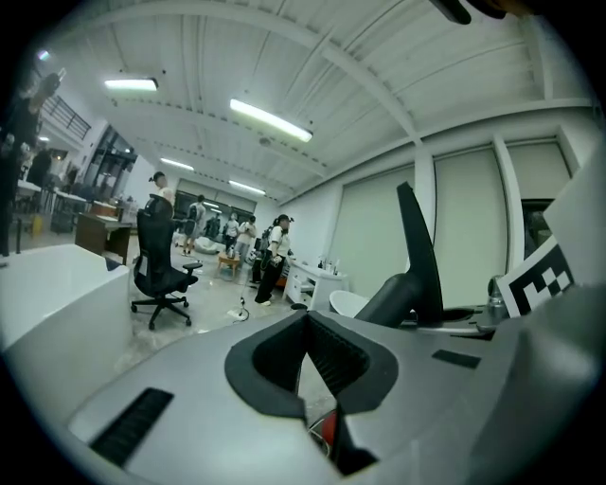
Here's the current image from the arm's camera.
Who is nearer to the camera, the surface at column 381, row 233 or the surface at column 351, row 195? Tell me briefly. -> The surface at column 381, row 233 is the nearer one.
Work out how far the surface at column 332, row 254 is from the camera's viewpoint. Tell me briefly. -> I'd say 2.73 m.
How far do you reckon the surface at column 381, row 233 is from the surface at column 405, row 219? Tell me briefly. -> Close to 2.06 m.
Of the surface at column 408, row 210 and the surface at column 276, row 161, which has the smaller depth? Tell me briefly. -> The surface at column 408, row 210 is closer.
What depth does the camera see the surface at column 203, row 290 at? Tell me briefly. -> Maybe 1.92 m.
